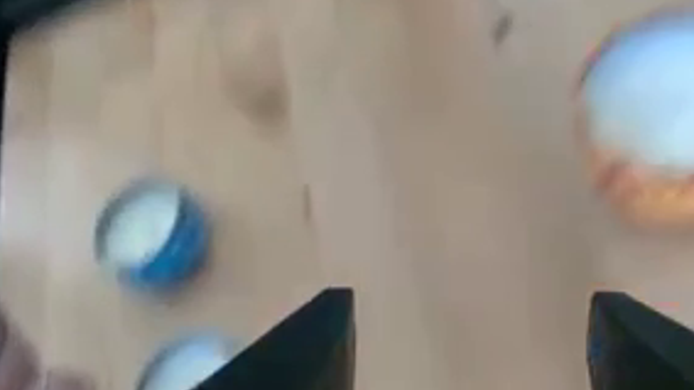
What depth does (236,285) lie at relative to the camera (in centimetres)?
46.7

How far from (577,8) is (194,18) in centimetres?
38.4

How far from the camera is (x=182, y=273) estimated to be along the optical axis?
0.476 m

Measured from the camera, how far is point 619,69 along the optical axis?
0.741ft

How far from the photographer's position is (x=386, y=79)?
50.1 cm

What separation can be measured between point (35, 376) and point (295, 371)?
1.259ft

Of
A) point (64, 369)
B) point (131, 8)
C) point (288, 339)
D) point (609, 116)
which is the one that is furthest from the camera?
point (131, 8)

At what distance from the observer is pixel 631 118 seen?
0.218 m

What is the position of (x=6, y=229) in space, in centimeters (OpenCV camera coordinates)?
(-23.6, 2.4, 57.3)

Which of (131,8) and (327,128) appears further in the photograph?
(131,8)

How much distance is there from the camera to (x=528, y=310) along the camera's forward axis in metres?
0.387

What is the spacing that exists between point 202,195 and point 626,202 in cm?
33.2

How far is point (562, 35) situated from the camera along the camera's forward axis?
28.0 cm

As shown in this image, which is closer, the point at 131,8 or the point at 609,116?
the point at 609,116

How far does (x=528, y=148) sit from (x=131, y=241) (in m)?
0.234

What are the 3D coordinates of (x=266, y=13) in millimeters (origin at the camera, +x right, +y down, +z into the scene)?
(-57, -131, 579)

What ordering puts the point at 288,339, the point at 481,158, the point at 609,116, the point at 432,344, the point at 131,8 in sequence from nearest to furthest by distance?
the point at 288,339
the point at 609,116
the point at 432,344
the point at 481,158
the point at 131,8

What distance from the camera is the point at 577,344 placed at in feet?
1.212

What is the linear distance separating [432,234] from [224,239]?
13.4cm

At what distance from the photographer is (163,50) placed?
0.603 metres

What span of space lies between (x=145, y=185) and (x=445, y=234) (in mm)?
186

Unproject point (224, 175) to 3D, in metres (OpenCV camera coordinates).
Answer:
(-0.077, -0.013, 0.515)

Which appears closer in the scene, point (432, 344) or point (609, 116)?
point (609, 116)
